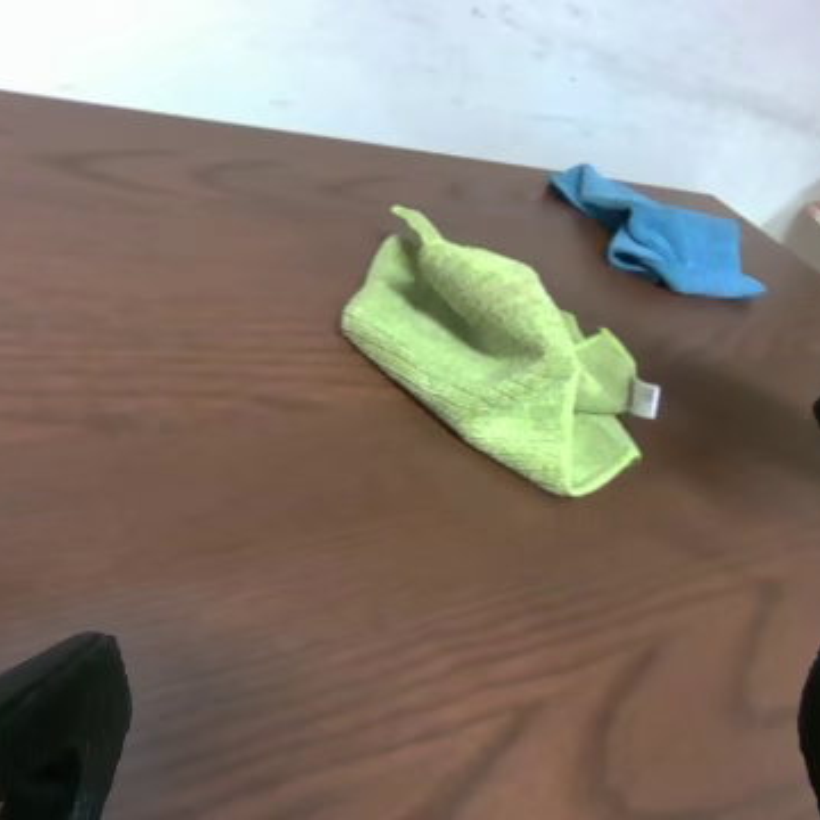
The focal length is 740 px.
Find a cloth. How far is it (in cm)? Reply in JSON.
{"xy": [454, 320], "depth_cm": 45.3}
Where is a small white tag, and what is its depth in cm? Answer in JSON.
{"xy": [645, 390], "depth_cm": 45.2}
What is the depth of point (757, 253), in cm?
91.3
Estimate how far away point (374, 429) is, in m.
0.386
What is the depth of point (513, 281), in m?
0.414
